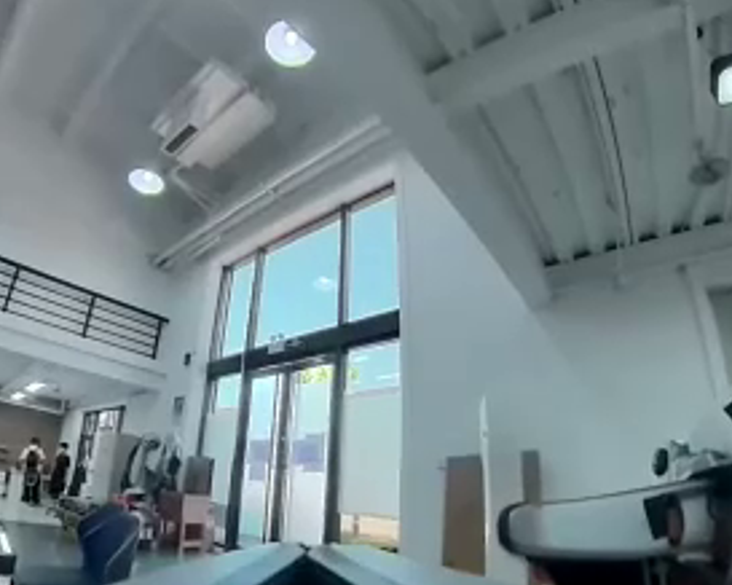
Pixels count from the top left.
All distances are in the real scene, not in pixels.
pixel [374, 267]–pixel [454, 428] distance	216 cm.
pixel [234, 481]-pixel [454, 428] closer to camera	Pixel [454, 428].
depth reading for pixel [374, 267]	463 cm.
